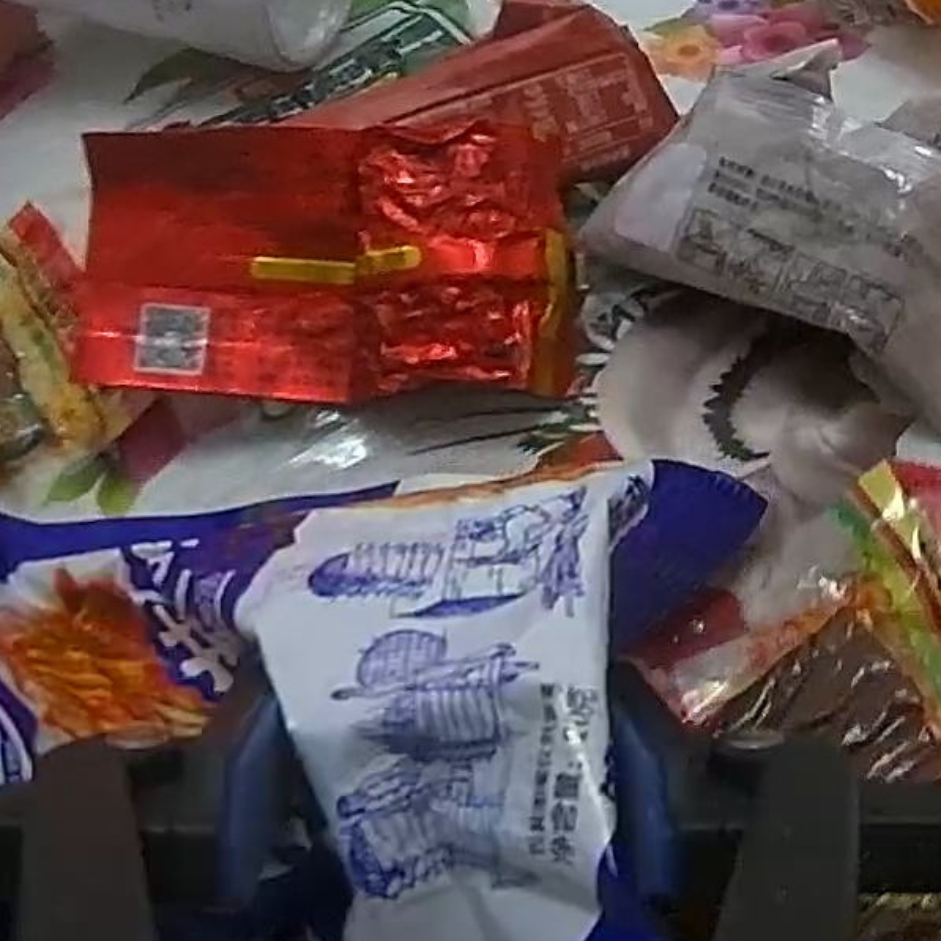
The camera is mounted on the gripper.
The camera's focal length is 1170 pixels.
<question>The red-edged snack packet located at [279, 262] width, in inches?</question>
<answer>2.1 in</answer>
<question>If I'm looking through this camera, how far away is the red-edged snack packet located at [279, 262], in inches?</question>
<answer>8.9 in</answer>
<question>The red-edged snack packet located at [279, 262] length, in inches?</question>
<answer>3.8 in</answer>
